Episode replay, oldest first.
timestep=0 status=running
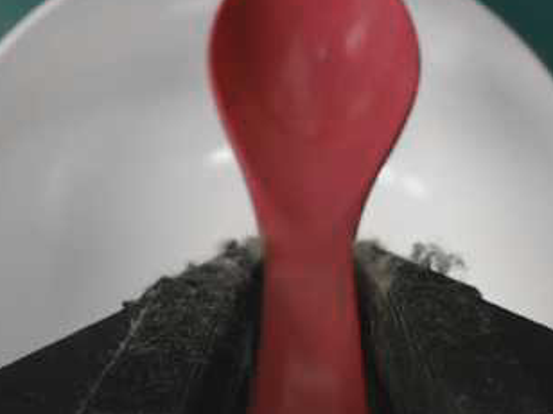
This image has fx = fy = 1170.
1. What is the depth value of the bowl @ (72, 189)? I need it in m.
0.291
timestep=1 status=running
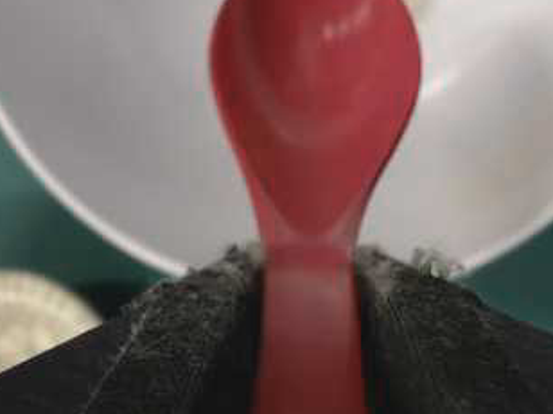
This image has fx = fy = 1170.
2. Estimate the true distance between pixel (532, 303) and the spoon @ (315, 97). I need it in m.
0.148
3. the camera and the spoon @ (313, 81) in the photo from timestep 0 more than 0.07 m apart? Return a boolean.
True
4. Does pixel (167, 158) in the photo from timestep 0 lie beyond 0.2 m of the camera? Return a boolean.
True
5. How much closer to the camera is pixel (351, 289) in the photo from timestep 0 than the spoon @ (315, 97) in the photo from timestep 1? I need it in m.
0.028
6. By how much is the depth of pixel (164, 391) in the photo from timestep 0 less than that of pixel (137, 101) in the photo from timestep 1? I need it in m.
0.170
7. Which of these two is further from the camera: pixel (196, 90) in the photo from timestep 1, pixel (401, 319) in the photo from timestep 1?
pixel (196, 90) in the photo from timestep 1
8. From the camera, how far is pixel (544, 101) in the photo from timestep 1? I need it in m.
0.254
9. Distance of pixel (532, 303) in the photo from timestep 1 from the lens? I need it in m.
0.298
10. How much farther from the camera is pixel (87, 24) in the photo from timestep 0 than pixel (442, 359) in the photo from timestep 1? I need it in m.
0.172
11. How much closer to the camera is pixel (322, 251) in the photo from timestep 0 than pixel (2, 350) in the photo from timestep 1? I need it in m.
0.156
